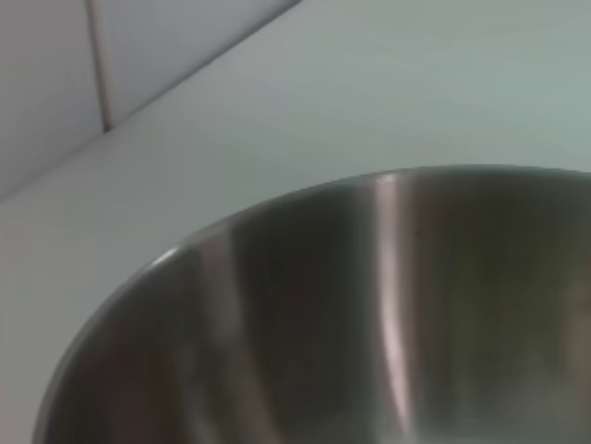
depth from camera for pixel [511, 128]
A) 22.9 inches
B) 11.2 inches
A

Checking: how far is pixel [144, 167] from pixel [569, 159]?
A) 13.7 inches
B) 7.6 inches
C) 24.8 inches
B

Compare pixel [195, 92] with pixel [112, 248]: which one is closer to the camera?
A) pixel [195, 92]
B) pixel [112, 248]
B

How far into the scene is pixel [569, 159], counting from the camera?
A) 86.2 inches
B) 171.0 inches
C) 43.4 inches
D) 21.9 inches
D

